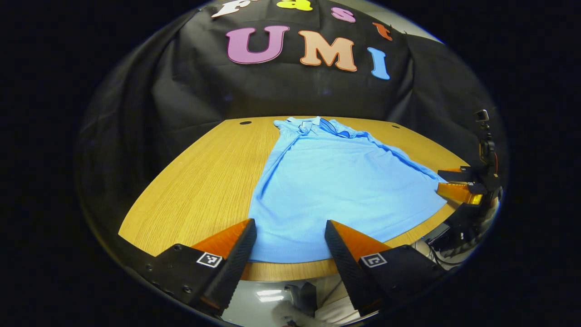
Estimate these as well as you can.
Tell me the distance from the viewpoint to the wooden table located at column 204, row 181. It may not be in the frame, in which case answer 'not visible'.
23.0cm
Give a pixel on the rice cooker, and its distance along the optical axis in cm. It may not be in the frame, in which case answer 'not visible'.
not visible
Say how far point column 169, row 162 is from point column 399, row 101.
153.1cm
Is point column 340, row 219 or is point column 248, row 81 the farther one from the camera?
point column 248, row 81
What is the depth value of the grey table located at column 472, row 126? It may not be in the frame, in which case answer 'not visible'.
not visible
